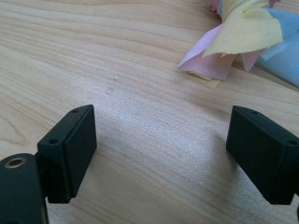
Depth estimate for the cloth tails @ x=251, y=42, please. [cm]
The cloth tails @ x=251, y=42 sits about 9.1 centimetres away.
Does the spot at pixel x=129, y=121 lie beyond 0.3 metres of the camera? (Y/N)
N
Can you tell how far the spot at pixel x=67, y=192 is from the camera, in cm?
Around 6.2 centimetres.
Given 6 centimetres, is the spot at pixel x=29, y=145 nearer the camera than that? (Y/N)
N
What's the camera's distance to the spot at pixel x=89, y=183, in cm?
9.5 centimetres.
